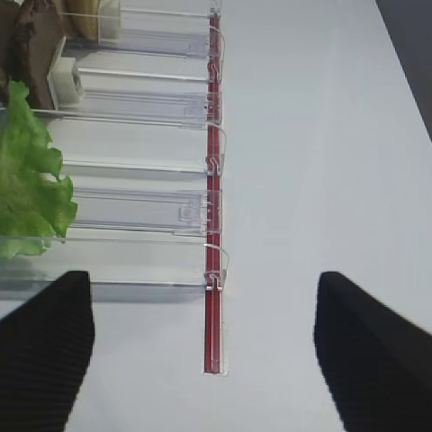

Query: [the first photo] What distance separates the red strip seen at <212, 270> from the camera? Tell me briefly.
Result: Somewhere near 12.3 in.
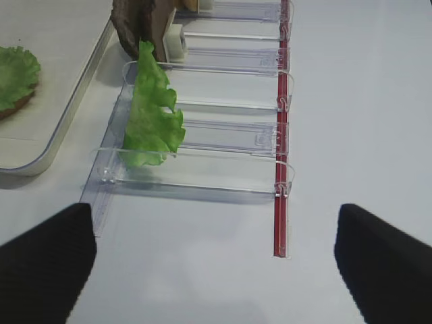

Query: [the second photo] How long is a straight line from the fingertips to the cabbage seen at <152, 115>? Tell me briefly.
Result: 7.1 in.
